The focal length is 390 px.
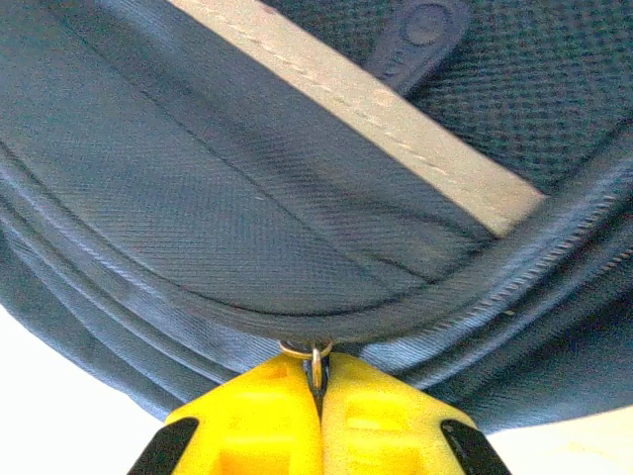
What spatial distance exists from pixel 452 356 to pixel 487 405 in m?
0.025

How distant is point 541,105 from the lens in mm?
67

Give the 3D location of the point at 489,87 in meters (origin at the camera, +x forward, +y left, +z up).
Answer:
(0.069, -0.032, 0.027)

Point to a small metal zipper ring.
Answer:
(316, 356)

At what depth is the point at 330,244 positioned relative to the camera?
2.95 inches

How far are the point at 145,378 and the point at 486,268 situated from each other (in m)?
0.126

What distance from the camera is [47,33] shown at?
0.096 metres

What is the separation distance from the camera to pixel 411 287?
0.070 m

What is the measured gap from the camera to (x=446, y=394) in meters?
0.094

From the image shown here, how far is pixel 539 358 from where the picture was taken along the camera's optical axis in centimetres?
8.7

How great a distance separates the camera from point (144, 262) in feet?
0.263

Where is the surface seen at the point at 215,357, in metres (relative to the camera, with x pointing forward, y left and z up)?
(0.107, 0.027, -0.034)

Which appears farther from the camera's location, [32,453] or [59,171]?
[32,453]

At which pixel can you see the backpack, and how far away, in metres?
[247,197], 0.078 metres

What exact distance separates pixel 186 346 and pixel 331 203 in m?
0.066

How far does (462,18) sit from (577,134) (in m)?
0.028

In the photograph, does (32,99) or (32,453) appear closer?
(32,99)

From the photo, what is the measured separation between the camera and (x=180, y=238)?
79mm

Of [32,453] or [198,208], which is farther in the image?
[32,453]
